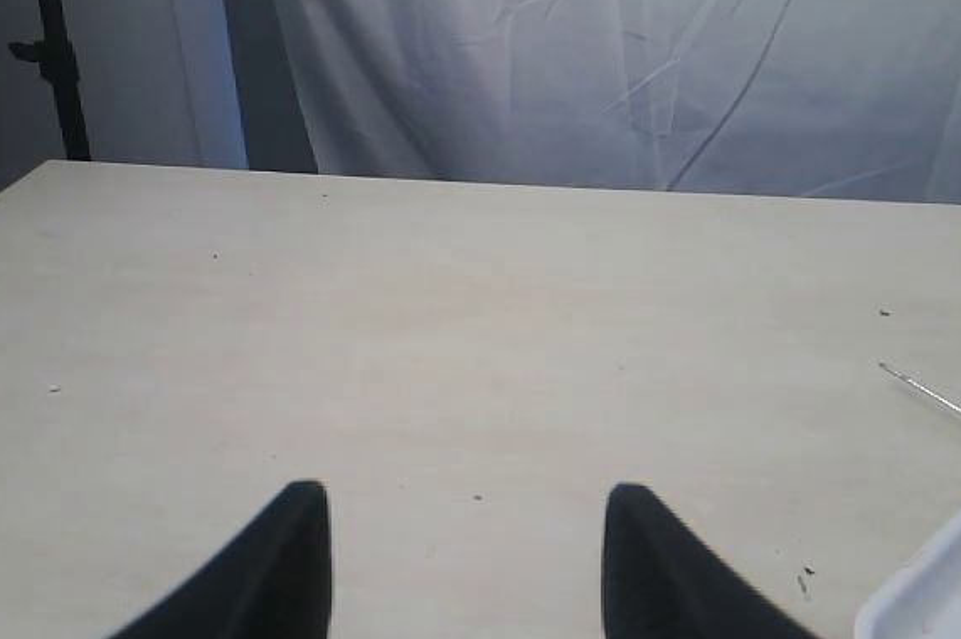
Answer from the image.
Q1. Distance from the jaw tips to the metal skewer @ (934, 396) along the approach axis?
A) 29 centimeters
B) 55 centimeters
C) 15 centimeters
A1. A

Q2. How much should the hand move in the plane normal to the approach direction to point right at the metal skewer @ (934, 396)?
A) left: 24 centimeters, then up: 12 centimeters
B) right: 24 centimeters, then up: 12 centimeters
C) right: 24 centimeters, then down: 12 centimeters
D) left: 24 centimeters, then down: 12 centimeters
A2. C

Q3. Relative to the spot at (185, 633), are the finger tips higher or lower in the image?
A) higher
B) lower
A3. A

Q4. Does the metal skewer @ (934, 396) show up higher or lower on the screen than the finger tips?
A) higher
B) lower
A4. A

